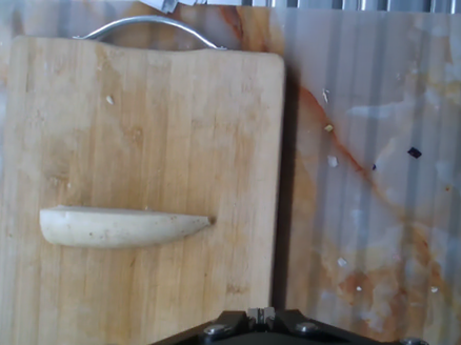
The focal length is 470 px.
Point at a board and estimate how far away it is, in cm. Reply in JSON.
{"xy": [142, 130], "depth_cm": 40.9}
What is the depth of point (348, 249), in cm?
43.0
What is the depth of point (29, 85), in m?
0.408
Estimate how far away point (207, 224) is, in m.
0.406
